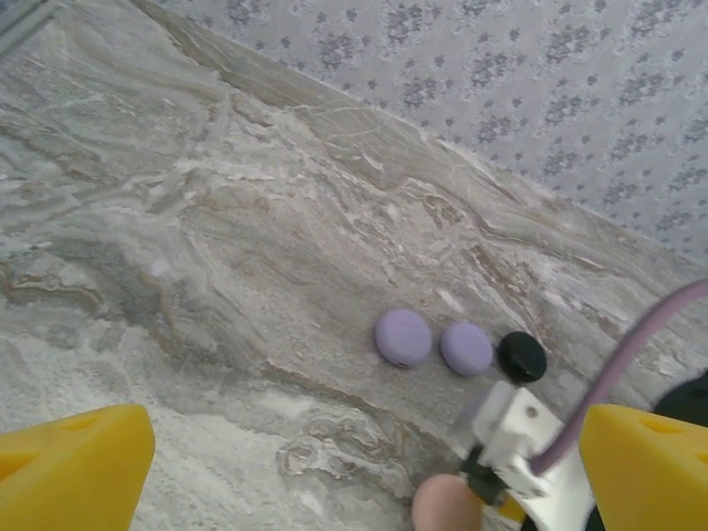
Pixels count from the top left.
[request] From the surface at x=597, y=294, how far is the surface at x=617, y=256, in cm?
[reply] About 11.2cm
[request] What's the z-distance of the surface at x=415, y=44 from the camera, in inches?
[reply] About 20.0in
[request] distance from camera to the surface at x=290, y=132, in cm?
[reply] About 46.0cm
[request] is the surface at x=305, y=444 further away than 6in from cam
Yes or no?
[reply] Yes
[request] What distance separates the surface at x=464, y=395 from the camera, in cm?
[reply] About 37.3cm
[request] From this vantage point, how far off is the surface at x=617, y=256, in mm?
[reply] About 613mm
